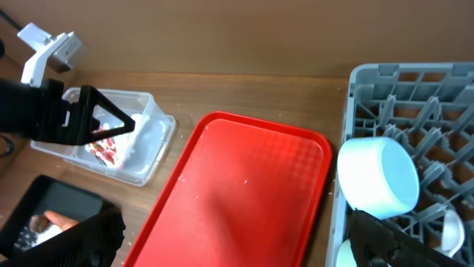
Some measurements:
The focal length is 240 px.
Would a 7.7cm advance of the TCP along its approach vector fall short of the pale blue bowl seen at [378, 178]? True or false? true
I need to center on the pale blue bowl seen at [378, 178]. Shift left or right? right
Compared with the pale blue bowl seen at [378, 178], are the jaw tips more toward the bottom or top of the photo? bottom
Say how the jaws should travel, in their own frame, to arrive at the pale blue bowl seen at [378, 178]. 17.2cm to the right, 9.9cm down, 16.9cm forward
